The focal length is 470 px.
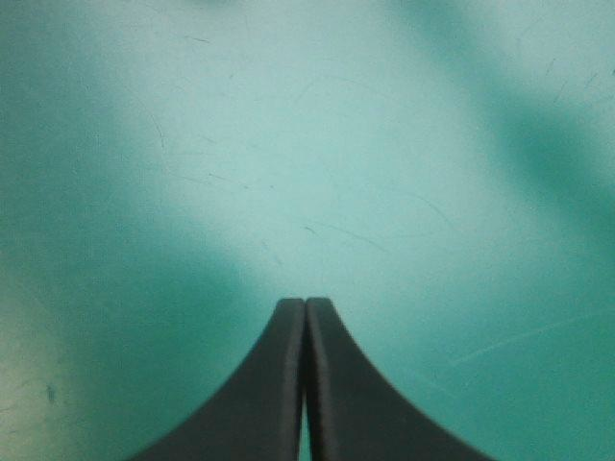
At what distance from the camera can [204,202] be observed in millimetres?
253

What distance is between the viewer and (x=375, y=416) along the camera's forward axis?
0.069m

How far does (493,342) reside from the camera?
10.89 inches

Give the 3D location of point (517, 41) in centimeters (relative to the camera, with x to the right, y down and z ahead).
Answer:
(13.2, -10.2, 29.6)

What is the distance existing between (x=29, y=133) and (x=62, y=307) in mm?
89

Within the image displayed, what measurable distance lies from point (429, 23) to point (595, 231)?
163mm

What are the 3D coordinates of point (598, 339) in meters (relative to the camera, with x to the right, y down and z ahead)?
(0.177, 0.080, 0.289)

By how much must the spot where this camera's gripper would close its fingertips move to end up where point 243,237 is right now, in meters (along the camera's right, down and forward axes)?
(-0.034, -0.015, 0.135)

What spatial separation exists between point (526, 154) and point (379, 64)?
0.105 meters

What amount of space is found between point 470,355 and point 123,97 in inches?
9.37

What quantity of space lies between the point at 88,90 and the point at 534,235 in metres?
0.264

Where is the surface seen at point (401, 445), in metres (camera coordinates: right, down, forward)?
(0.012, 0.030, 0.061)

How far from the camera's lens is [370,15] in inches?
11.00

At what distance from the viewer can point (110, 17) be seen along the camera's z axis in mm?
252

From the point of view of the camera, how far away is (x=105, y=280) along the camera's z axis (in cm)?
24.1

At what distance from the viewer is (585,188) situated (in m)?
0.296

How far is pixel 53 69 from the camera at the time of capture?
0.245m

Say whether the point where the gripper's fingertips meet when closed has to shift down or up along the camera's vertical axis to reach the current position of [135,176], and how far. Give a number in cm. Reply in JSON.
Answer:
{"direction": "up", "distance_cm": 4.7}

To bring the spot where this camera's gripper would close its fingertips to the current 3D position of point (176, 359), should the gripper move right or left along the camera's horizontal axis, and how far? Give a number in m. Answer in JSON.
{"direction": "left", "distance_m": 0.066}

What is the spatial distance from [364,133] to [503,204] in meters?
0.094

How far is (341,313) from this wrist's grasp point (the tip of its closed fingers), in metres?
0.146

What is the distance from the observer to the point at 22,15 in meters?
0.244
